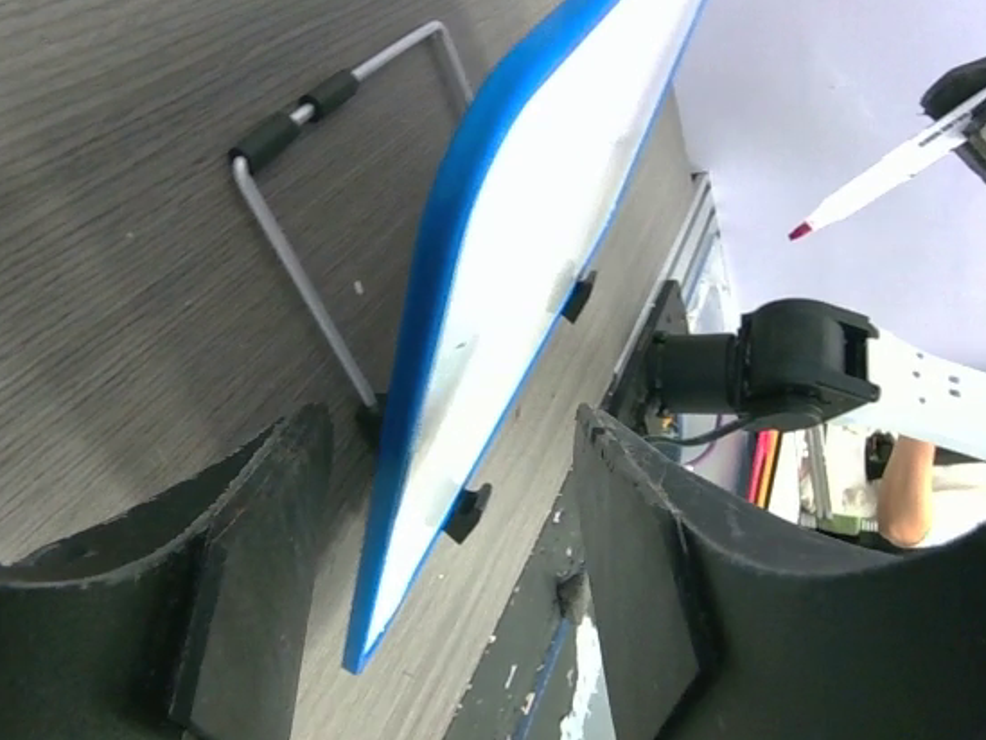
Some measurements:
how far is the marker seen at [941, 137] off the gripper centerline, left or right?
Right 147 millimeters.
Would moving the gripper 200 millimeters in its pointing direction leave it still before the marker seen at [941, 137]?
No.
